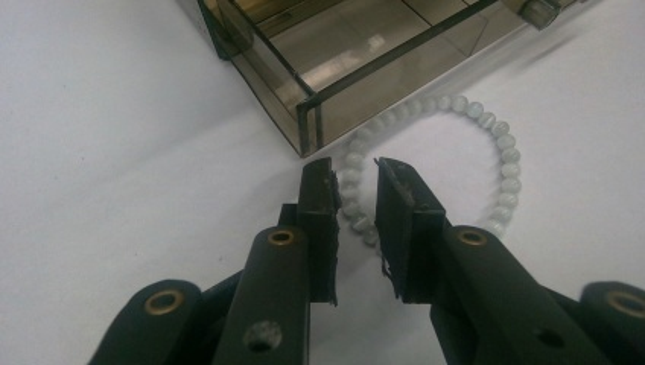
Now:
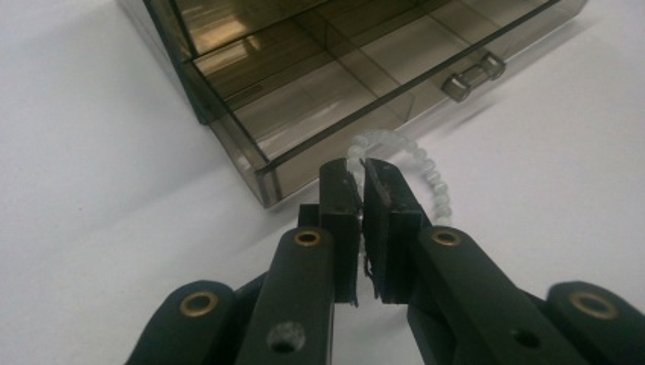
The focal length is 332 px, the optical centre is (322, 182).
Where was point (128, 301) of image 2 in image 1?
[143, 265]
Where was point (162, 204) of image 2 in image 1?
[177, 153]
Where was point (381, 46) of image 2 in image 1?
out of view
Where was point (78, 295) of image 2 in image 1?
[85, 257]
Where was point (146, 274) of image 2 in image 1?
[163, 234]
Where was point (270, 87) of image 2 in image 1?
[301, 15]
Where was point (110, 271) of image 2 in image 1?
[120, 230]
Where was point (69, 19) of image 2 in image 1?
out of view
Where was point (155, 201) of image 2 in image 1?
[170, 149]
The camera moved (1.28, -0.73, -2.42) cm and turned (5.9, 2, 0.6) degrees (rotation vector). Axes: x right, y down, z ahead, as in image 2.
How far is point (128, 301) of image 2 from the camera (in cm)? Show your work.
In image 1: (143, 265)
Lens distortion: small
Without the rotation = (143, 265) rotated by (-5.9, -2, -0.6) degrees = (123, 307)
Shift in y = 307 - 301 = 6 px, too small to triangulate
Depth ≈ 12.4 cm
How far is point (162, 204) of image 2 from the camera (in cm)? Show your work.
In image 1: (177, 153)
Lens distortion: small
Without the rotation = (177, 153) rotated by (-5.9, -2, -0.6) degrees = (163, 189)
Shift in y = 189 - 204 = -15 px
Pixels from centre = 189 - 182 = 7 px
Depth = (focal length × move down - pixels from centre × move ahead) / shift = (332 × (-0.73) - 7 × (-2.42)) / (-15) = (-242.36 - (-16.94)) / (-15) = -225.42 / (-15) = 15.0 cm
